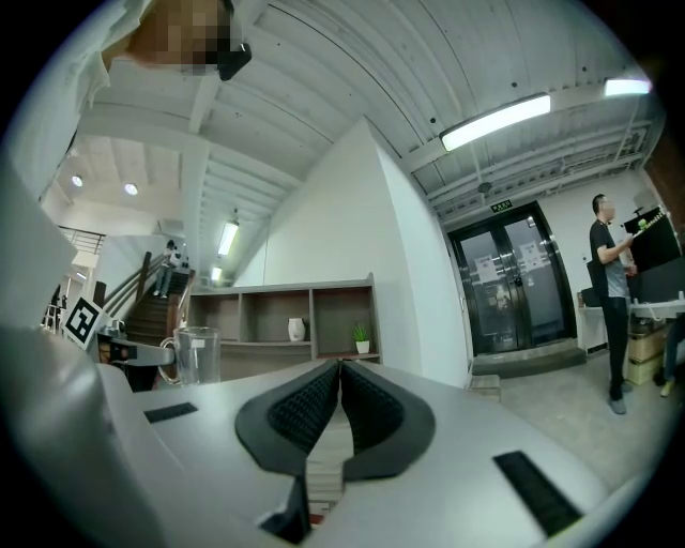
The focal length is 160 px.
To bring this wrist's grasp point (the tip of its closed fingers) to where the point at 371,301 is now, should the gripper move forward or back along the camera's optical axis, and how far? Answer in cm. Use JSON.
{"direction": "forward", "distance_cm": 56.6}

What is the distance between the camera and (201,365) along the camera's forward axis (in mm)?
196

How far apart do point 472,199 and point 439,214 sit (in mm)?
682

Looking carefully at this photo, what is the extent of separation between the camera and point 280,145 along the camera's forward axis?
138.1 centimetres

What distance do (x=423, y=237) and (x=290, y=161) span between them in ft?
5.415

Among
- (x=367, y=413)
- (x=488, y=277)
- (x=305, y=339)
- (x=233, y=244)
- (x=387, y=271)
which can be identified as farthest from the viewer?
(x=233, y=244)

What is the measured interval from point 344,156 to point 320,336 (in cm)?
143.3

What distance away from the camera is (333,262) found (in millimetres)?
1065

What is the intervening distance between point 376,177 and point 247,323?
1.089 metres

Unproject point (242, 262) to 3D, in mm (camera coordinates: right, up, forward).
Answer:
(-2401, 324, 3507)

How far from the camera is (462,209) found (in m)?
2.482

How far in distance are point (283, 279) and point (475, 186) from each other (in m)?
2.802

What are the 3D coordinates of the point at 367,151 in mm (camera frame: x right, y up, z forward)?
(185, 932, 1025)

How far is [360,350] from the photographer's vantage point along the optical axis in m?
0.602

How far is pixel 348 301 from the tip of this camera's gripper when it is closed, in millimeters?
649

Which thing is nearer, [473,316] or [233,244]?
[473,316]

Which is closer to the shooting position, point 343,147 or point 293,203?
point 343,147

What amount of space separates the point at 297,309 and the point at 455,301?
5.059ft

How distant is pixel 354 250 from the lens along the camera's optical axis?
94.4cm

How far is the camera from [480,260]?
2.500 meters

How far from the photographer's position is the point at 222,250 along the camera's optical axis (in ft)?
8.621

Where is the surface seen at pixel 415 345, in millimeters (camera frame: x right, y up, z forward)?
(299, -282, 601)

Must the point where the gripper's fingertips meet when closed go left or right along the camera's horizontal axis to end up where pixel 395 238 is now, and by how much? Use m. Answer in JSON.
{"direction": "right", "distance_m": 0.265}

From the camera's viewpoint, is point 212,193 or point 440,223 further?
point 440,223

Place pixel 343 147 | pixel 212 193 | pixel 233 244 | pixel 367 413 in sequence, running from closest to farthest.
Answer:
1. pixel 367 413
2. pixel 343 147
3. pixel 212 193
4. pixel 233 244

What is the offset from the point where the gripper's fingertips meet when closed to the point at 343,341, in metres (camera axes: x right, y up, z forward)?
(0.008, -0.243, 0.591)

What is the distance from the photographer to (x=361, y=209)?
0.969 metres
